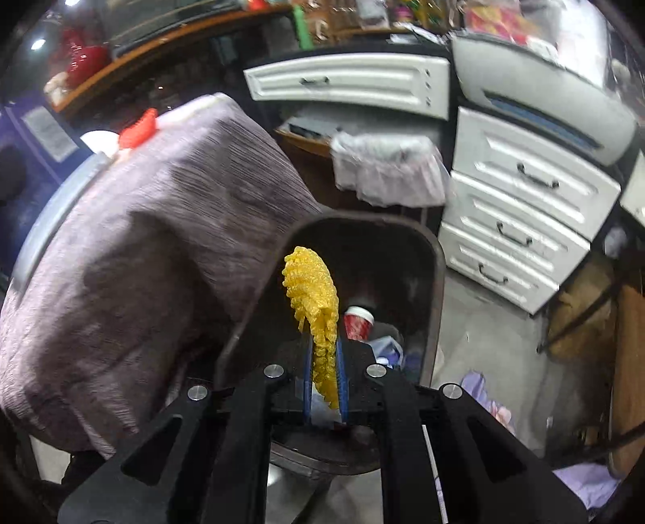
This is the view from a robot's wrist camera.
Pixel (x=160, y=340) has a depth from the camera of 182 millimeters.
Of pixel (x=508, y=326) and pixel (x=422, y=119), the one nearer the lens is pixel (x=422, y=119).
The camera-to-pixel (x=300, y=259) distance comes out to 167 millimeters.
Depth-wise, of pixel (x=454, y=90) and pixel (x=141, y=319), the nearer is pixel (x=141, y=319).
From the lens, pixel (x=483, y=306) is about 711 millimeters away.
